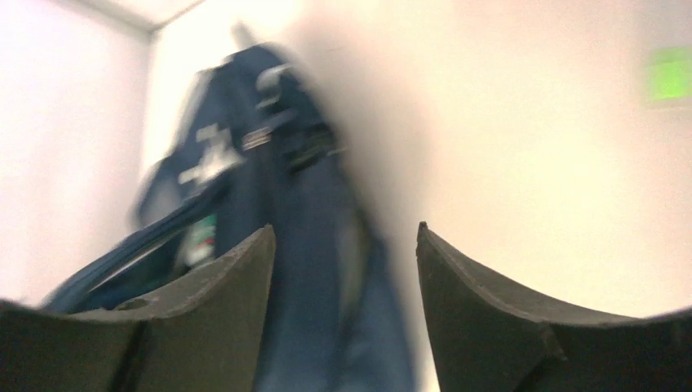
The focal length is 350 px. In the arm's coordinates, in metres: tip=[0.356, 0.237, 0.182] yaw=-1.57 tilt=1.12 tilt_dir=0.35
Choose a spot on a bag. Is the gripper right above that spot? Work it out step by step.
Bag: at (269, 188)
Going straight down, the gripper lands at: (467, 237)
Error right in the image ≈ -0.109 m
Error up in the image ≈ 0.036 m
Image right, in the arm's axes = (cos(yaw), sin(yaw)) = (cos(-1.57), sin(-1.57)) = (0.001, -1.000)
Image up, in the arm's axes = (-sin(yaw), cos(yaw)) = (1.000, 0.001)
Move = error right × image right + error up × image up = -0.109 × (0.001, -1.000) + 0.036 × (1.000, 0.001) = (0.036, 0.109) m
Target = tip + move = (0.356, 0.237) + (0.036, 0.109) = (0.392, 0.346) m
Distance to move = √(0.036² + 0.109²) = 0.115 m
Lined up (within 0.02 m)? 0.115 ≥ 0.02, so no
